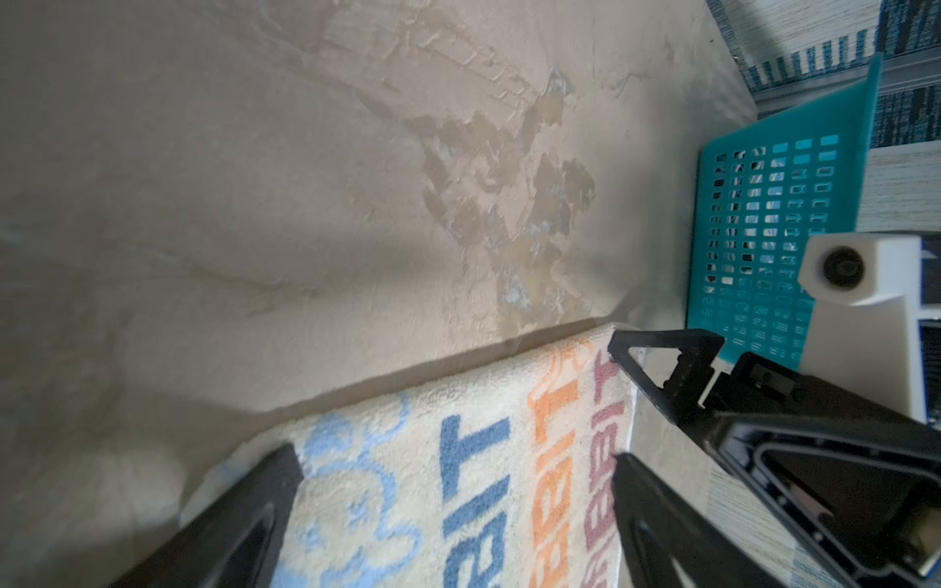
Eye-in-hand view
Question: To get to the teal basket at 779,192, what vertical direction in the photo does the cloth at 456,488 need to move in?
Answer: Up.

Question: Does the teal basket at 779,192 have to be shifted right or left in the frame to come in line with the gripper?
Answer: Left.

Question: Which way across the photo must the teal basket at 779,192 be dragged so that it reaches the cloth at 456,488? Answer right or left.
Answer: Left.

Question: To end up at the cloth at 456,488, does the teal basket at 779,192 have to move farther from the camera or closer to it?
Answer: Closer.

